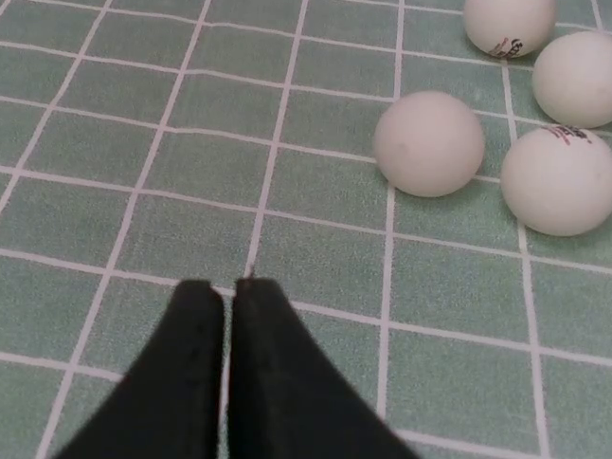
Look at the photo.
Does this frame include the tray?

no

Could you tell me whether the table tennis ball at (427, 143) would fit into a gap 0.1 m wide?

yes

